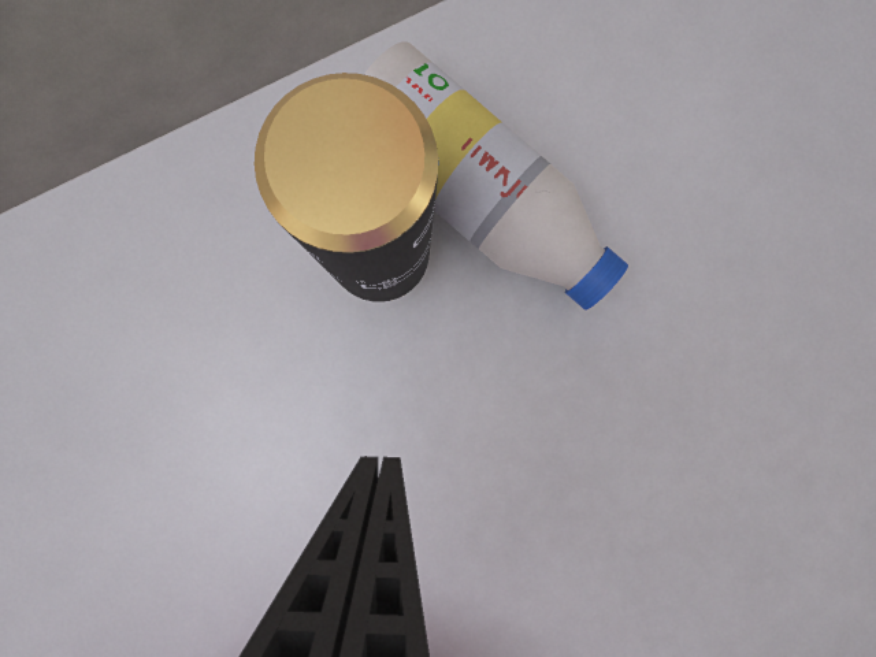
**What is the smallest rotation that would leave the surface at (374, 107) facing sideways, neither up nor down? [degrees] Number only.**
90

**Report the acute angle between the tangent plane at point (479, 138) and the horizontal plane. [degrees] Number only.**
10

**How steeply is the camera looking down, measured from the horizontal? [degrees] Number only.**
86

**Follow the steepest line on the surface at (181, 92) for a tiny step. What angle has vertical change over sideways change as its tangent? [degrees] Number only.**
90

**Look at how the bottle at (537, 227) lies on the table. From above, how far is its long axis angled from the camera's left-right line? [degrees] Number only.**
41

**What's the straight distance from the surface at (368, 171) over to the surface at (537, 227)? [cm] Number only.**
11

